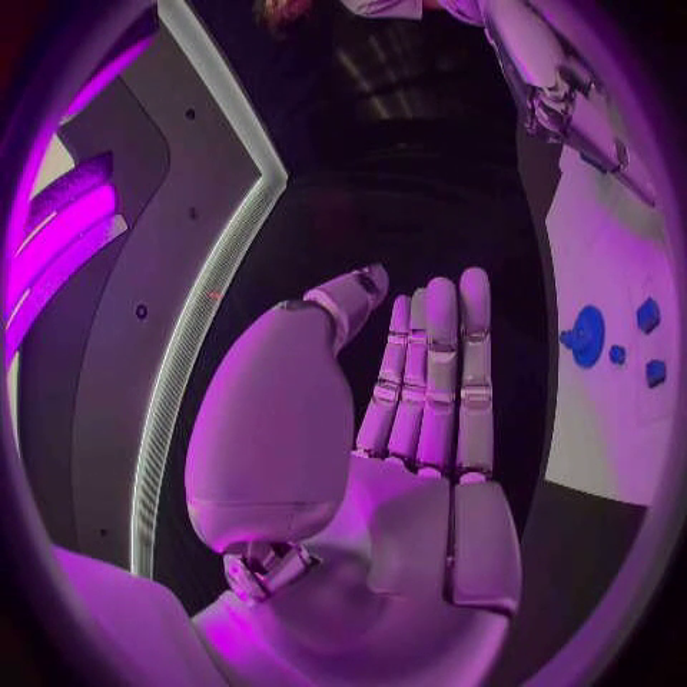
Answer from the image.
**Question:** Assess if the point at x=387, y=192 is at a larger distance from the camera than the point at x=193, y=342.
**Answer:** No

